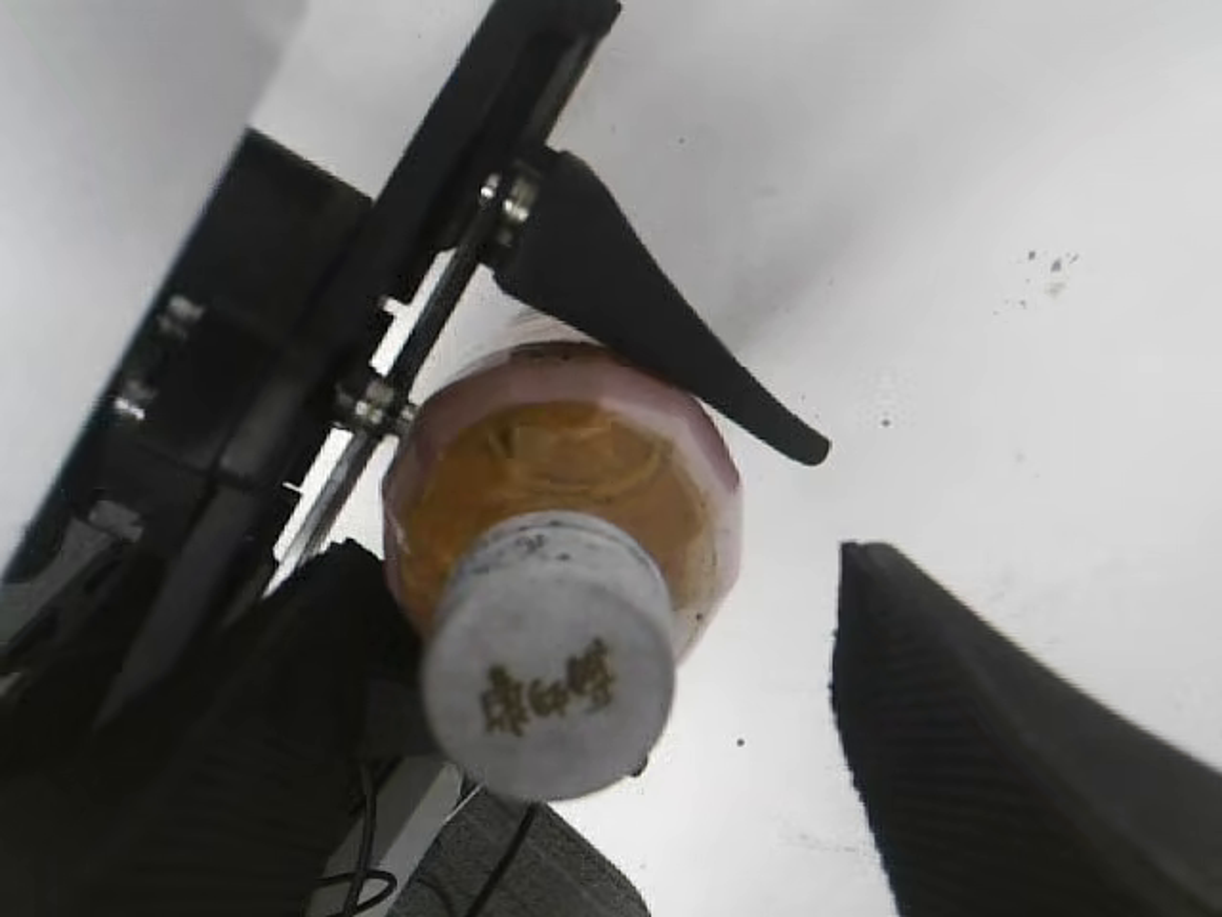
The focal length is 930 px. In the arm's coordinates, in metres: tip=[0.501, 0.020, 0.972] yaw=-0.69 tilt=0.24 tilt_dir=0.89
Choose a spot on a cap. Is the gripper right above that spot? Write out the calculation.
Cap: pixel (550, 658)
Spot straight below the gripper: (606, 619)
Offset right in the picture ≈ -0.006 m
Offset up in the picture ≈ 0.004 m
Picture right, in the arm's axes = (cos(yaw), sin(yaw)) = (cos(-0.69), sin(-0.69)) = (0.771, -0.637)
Picture up, in the arm's axes = (-sin(yaw), cos(yaw)) = (0.637, 0.771)
Move = offset right * picture right + offset up * picture up = -0.006 * (0.771, -0.637) + 0.004 * (0.637, 0.771) = (-0.002, 0.007) m
Target = tip + move = (0.501, 0.020) + (-0.002, 0.007) = (0.499, 0.027) m
Length of the move = sqrt((-0.002)^2 + 0.007^2) = 0.007 m
Lined up (within 0.02 m)? 0.007 < 0.02, so yes
